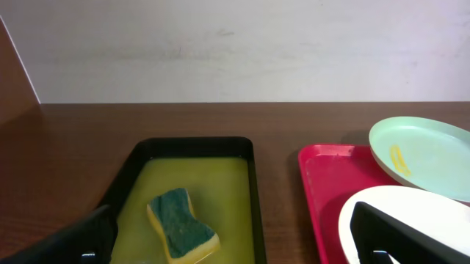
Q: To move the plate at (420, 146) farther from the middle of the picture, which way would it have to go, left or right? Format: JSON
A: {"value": "right"}
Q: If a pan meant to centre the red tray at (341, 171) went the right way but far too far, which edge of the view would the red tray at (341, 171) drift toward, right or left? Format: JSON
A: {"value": "left"}
